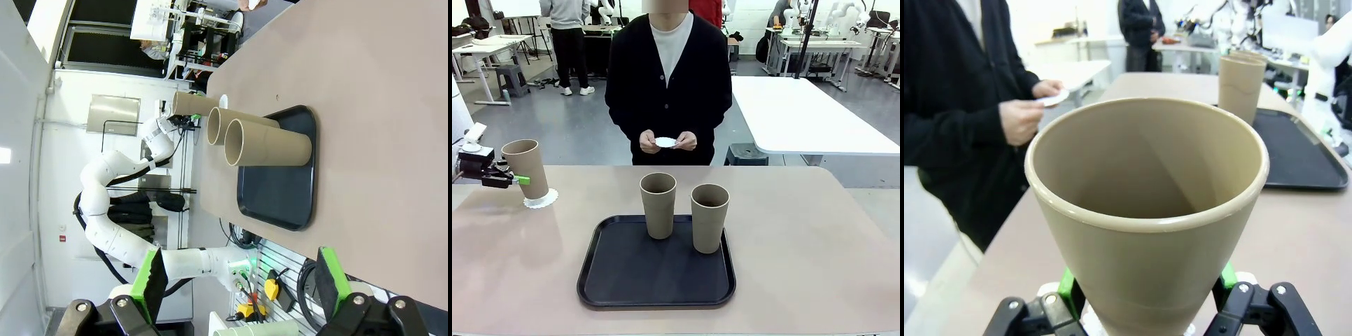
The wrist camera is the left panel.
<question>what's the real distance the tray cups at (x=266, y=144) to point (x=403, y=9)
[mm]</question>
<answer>338 mm</answer>
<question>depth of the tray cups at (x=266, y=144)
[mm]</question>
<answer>491 mm</answer>
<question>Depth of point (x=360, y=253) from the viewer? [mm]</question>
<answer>399 mm</answer>
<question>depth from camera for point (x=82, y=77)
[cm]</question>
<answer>379.0 cm</answer>
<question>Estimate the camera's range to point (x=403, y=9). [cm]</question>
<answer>32.4 cm</answer>
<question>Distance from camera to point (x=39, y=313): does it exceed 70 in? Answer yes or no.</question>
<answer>Yes</answer>
